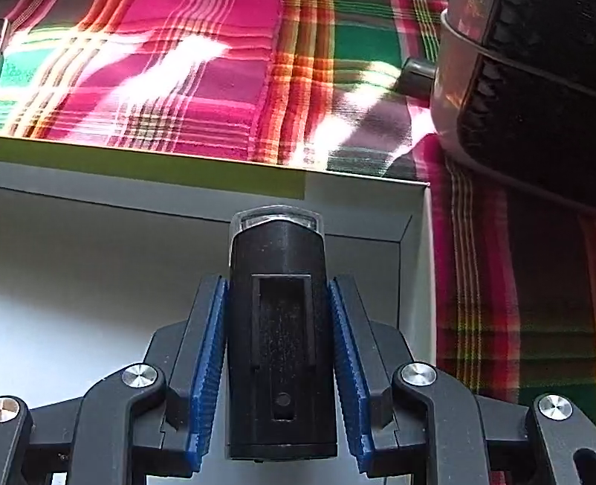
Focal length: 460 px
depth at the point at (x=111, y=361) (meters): 0.14
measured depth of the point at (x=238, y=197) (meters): 0.15
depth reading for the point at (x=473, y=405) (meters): 0.07
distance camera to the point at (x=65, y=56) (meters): 0.22
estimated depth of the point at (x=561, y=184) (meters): 0.16
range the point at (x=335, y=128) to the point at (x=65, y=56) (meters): 0.16
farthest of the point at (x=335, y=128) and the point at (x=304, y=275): point at (x=335, y=128)
